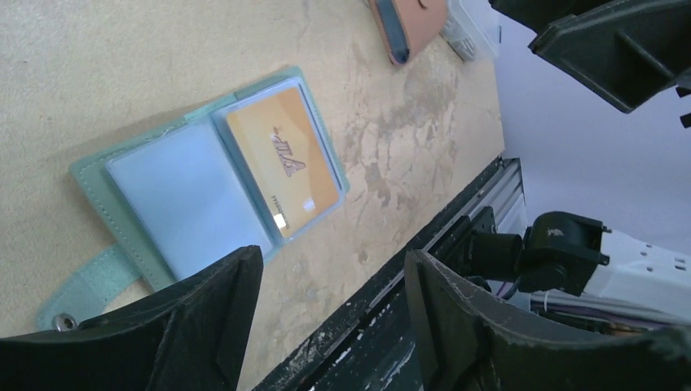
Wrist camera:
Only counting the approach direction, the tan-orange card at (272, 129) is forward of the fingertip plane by 97 millimeters.
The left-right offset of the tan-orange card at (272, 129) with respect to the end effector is 41 millimeters to the left.
